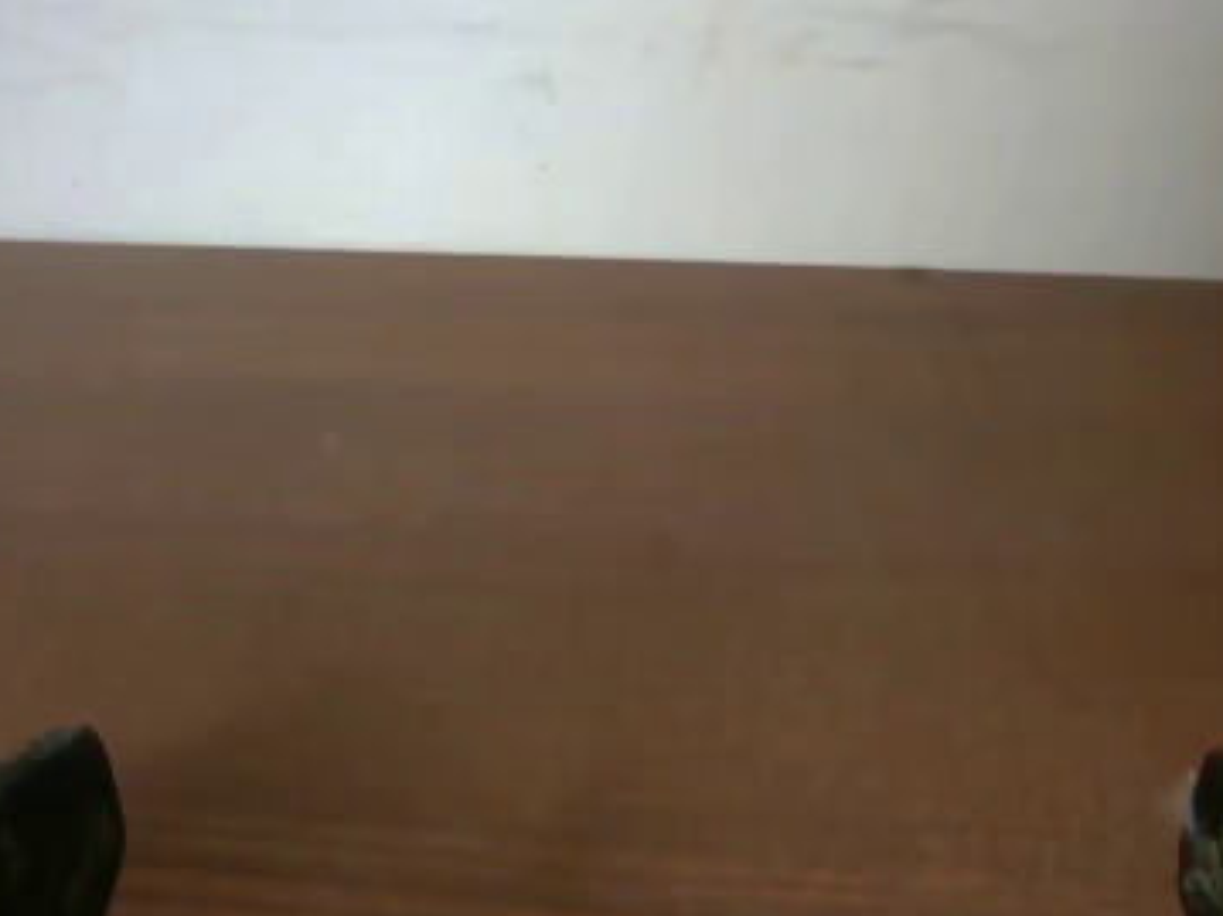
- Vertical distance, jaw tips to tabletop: 0.170 meters
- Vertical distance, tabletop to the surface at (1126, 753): 0.000 meters
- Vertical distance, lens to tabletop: 0.246 meters
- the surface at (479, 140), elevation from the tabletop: 0.068 meters
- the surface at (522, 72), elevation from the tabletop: 0.106 meters
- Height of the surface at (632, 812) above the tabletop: 0.000 meters
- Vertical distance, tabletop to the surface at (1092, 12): 0.146 meters
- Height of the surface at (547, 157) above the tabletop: 0.060 meters
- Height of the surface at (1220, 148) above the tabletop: 0.078 meters
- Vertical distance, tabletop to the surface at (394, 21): 0.130 meters
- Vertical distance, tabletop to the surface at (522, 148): 0.064 meters
